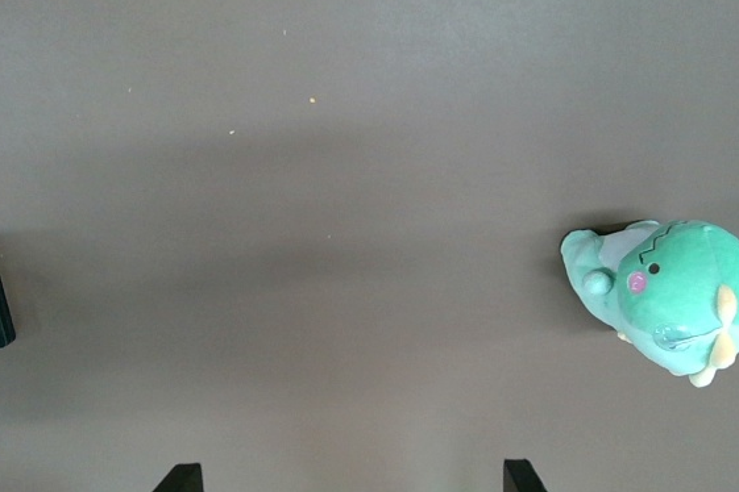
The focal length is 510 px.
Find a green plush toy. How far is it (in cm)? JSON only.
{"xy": [679, 288], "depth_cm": 37.3}
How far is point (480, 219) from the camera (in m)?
0.521
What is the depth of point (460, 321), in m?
0.565
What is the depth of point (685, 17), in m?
0.452
